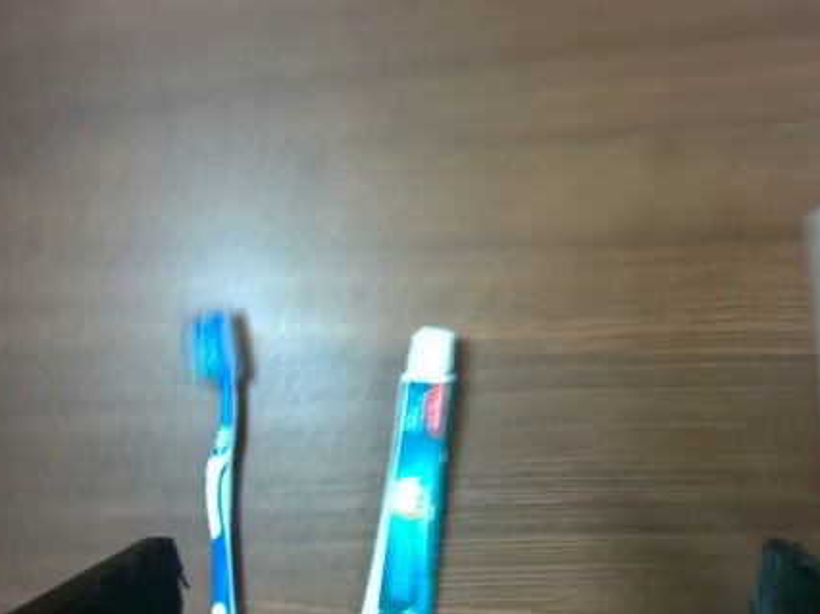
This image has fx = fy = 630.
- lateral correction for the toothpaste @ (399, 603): left
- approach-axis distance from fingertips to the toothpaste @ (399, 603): 130 millimeters
